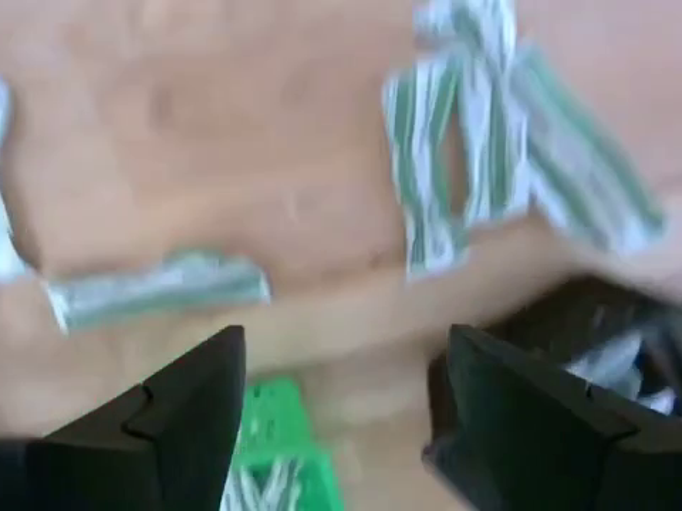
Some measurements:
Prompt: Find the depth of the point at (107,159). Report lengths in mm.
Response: 156mm or so.

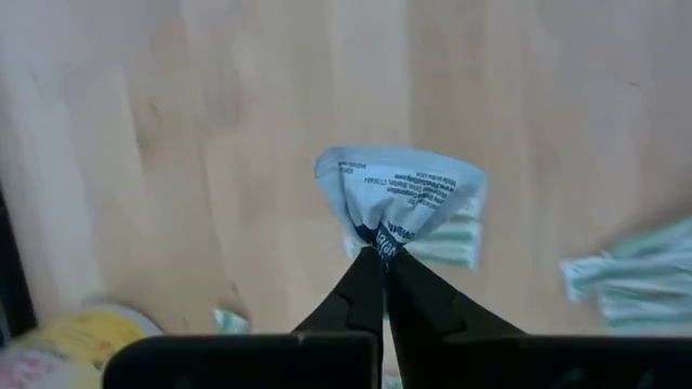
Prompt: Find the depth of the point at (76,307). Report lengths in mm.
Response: 267mm or so.

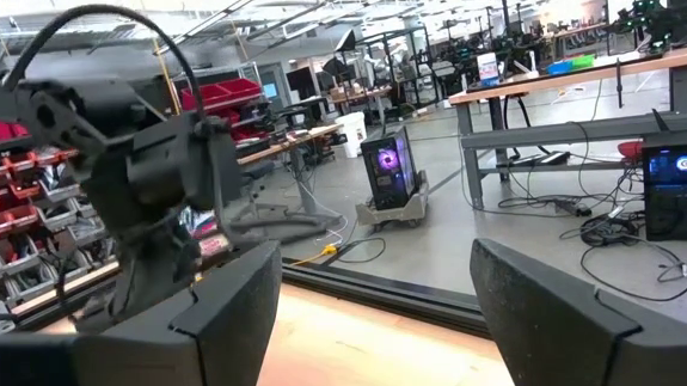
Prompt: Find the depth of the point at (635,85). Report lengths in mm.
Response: 2911mm or so.

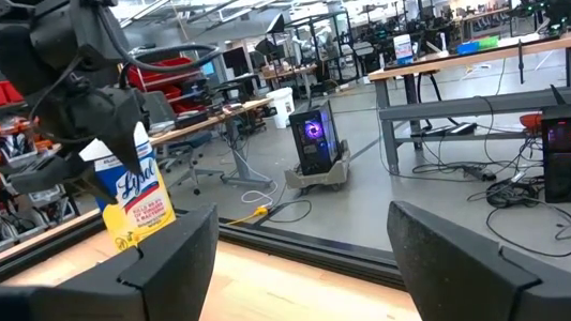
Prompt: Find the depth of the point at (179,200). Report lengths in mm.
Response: 3208mm or so.

